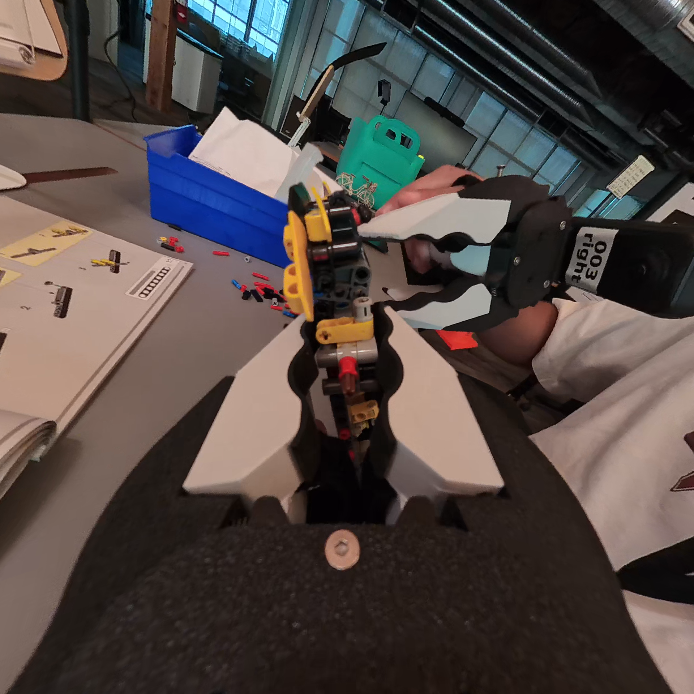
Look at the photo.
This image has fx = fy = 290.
Which is closest to the camera between the blue bin at column 210, row 210 and the lego chassis at column 330, row 262?
the lego chassis
How far off is pixel column 431, row 483 from whoever took this picture? (in meters)
about 0.065 m
depth from camera for the open instruction booklet at column 75, row 300
(in meters)
about 0.263 m
Between pixel column 11, row 240 and pixel column 195, row 535, which is at greater depth?
pixel column 11, row 240
